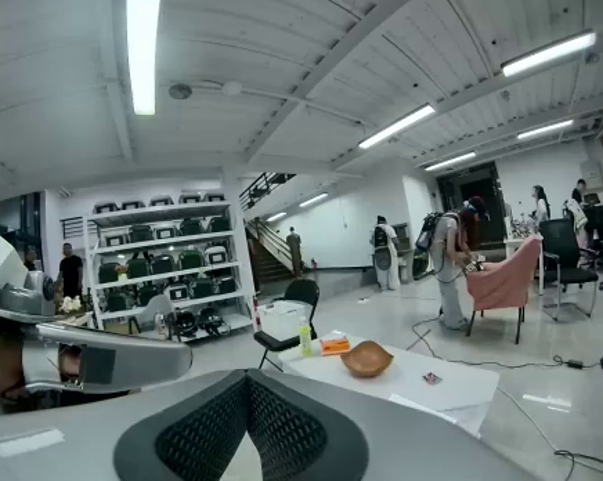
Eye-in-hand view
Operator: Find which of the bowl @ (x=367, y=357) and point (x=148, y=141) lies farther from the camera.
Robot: point (x=148, y=141)
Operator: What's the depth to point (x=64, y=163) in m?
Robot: 1.75
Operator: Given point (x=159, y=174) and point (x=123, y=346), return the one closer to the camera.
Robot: point (x=123, y=346)
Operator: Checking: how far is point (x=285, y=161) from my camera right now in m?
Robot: 4.00
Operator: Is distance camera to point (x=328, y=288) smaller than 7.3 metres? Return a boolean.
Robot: True
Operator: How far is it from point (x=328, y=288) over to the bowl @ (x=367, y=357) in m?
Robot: 3.60
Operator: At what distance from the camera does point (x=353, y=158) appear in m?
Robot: 4.23
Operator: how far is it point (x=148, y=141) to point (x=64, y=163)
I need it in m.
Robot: 1.40
